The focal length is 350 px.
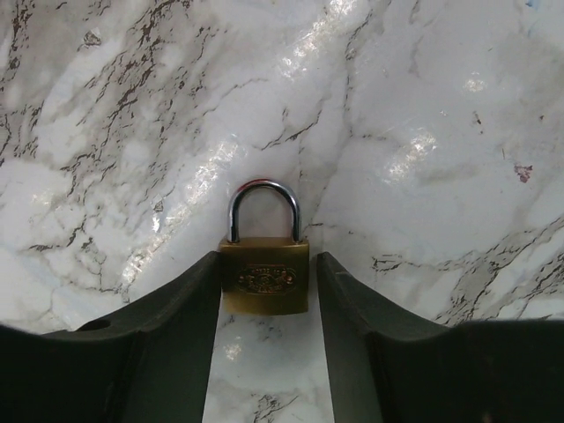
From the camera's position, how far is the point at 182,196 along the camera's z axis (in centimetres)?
14.7

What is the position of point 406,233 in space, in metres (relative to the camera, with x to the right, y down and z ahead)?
(0.053, 0.008, 0.150)

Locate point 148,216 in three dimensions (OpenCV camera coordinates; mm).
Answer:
(-59, 0, 149)

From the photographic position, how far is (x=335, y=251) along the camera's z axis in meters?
0.15

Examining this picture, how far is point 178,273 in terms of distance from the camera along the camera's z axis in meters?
0.15

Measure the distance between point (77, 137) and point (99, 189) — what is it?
0.075 feet

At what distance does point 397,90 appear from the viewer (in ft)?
0.45

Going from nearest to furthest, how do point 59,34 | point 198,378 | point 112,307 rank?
point 198,378, point 59,34, point 112,307

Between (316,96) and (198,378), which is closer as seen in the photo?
(198,378)

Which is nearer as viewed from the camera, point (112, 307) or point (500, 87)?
point (500, 87)

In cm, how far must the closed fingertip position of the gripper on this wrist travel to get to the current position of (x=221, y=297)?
3.0

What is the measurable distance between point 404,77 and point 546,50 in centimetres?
5.6

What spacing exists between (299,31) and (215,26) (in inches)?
1.28

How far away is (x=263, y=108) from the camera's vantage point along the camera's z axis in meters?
0.14

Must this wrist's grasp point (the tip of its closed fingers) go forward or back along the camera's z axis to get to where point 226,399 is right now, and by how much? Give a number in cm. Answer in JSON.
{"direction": "forward", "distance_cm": 2.0}

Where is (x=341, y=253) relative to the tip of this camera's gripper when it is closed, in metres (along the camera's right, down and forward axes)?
(0.031, -0.002, 0.003)

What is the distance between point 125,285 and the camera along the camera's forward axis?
15.6cm

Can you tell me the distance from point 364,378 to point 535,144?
13.3 centimetres

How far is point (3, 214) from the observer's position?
0.490 ft

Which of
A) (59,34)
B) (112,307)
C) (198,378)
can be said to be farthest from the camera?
(112,307)

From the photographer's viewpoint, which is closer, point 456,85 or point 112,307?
point 456,85

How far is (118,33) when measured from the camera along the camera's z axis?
13.3 centimetres

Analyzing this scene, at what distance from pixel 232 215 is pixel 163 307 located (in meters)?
0.07

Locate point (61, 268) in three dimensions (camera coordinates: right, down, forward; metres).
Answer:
(-0.101, 0.024, 0.155)

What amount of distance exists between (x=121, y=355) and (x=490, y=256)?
15.2 cm

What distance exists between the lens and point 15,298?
0.16 m

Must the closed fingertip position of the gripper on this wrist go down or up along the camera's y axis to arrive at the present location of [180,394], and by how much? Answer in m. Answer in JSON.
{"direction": "down", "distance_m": 0.028}
